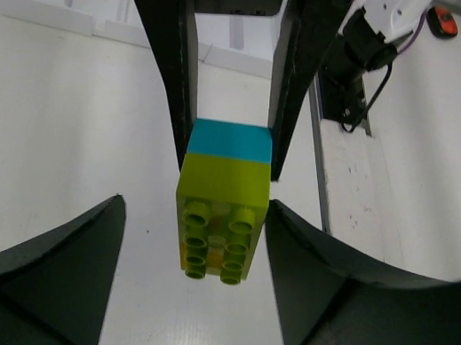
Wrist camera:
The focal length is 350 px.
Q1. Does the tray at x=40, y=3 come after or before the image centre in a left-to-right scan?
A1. before

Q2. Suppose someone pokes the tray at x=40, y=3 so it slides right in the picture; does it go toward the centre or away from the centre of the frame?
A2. toward the centre

